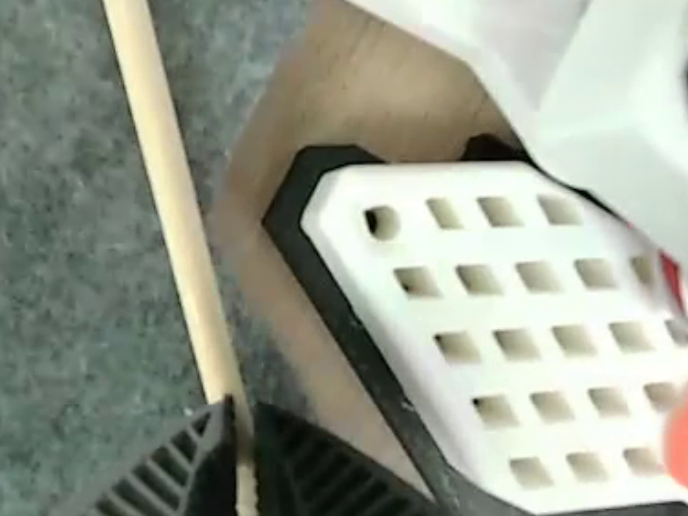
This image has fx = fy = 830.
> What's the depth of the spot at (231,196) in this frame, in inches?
About 4.5 inches.
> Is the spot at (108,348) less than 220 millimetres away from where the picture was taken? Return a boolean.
True
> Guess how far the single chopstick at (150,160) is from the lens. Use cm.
About 10.0 centimetres.
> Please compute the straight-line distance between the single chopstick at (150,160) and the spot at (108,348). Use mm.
About 26 millimetres.
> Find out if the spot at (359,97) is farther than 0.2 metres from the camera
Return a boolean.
False
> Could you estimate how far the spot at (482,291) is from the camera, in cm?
About 11.1 centimetres.
